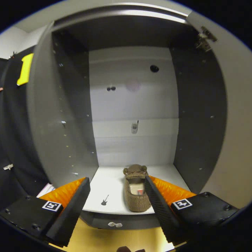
Estimate depth: the spot at (173, 65). Give it in centimeters. No need to be exact. Leave out the unit.

38

From where this photo was taken, how far away is the open shoe cabinet at (132, 105)? Give it in centimeters. No need to be exact. Leave out the unit.

41

Can you tell if the spot at (131, 181) is more than 55 cm away from the camera? Reply YES or NO.

NO.

Can you tell how much farther the camera is from the spot at (23, 126) than from the spot at (75, 109)? Give it in centimeters. No need to be exact. Leave out the unit.

21

